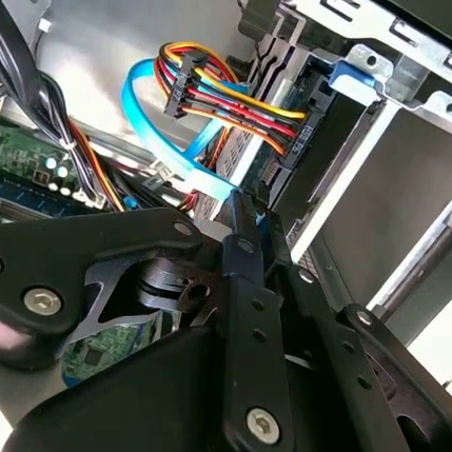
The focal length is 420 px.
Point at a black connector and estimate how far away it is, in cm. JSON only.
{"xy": [194, 60], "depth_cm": 15.0}
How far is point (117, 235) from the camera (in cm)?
10.0
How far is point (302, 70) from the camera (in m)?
0.16
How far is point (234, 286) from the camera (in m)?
0.10
